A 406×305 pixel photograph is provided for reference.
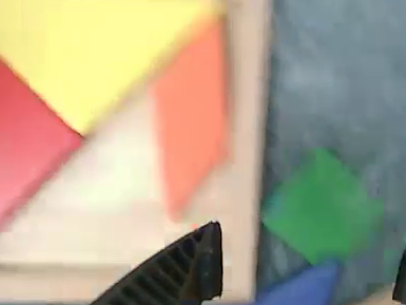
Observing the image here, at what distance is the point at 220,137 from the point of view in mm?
172

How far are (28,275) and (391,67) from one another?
155 mm

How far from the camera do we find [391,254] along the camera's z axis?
0.593 ft

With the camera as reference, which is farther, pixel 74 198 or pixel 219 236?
pixel 74 198

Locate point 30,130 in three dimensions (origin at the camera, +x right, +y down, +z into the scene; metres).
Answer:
(-0.061, -0.008, 0.178)

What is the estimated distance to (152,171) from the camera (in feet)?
0.590

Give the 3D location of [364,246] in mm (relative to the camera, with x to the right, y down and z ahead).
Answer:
(62, 36, 181)

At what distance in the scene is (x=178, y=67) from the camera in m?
0.171

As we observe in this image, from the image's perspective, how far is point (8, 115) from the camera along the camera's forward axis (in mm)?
178

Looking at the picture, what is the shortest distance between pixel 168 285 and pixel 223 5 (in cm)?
10.4

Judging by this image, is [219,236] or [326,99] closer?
[219,236]

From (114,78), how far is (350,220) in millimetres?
101

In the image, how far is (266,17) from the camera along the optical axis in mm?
170

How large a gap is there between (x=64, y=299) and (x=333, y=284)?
10.0 centimetres

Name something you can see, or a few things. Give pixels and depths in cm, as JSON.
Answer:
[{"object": "green square", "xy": [323, 206], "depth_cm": 17.5}]

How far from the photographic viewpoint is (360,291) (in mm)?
182

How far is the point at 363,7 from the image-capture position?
175mm
